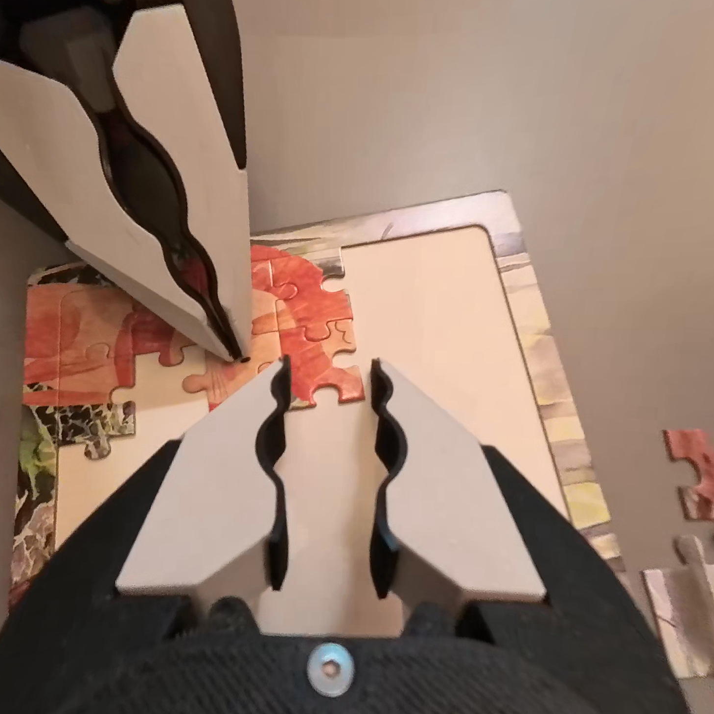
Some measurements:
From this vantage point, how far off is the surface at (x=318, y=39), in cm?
I'd say 22.1 cm.
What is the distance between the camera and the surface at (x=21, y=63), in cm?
The camera is 11.3 cm from the surface at (x=21, y=63).
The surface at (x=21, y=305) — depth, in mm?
Its depth is about 170 mm.
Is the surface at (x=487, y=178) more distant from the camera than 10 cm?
Yep
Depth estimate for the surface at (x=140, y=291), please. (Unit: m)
Roughly 0.129 m from the viewpoint.
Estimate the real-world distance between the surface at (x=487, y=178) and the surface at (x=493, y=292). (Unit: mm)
I'd say 56 mm.
